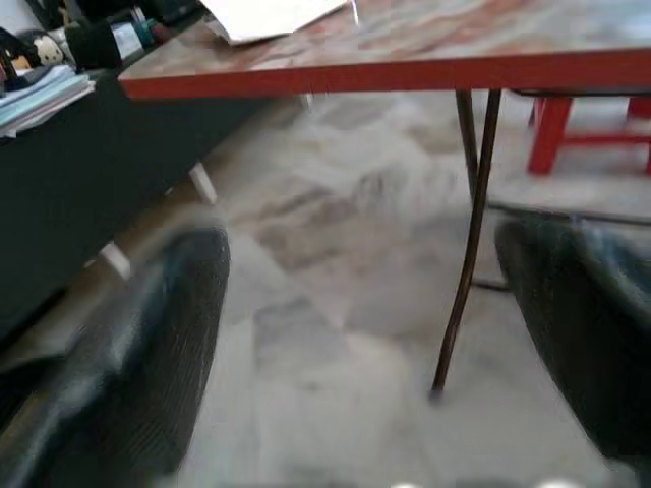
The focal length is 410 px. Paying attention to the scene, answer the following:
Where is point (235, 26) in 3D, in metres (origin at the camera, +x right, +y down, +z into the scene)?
(-0.062, -0.149, 0.285)

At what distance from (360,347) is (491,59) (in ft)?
2.596

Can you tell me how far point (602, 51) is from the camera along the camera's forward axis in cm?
17.7

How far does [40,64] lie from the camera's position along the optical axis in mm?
1101

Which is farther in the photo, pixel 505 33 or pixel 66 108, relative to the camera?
pixel 66 108

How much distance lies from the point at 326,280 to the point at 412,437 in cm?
43.8

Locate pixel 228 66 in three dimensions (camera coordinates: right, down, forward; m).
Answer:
(-0.069, -0.124, 0.292)

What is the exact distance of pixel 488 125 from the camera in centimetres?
67.6

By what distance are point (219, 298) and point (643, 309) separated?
0.078m

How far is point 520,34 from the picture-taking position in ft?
0.653

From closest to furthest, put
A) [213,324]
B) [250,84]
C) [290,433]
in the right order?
[213,324] → [250,84] → [290,433]

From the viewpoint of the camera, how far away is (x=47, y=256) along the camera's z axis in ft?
3.039

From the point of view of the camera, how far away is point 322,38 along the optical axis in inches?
10.65

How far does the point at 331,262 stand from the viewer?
1.123 m

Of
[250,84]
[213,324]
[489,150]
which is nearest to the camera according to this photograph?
[213,324]

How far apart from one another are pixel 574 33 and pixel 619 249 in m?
0.165

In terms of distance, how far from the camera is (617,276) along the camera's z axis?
65 millimetres

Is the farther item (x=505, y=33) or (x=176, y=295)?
(x=505, y=33)

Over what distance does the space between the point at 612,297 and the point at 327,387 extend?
86.9 centimetres

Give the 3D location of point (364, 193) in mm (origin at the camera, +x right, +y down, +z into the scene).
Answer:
(126, -147, 1298)

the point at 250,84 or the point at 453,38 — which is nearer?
the point at 453,38

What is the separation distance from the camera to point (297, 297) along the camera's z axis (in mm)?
1065

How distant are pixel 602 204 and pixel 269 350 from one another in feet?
2.930
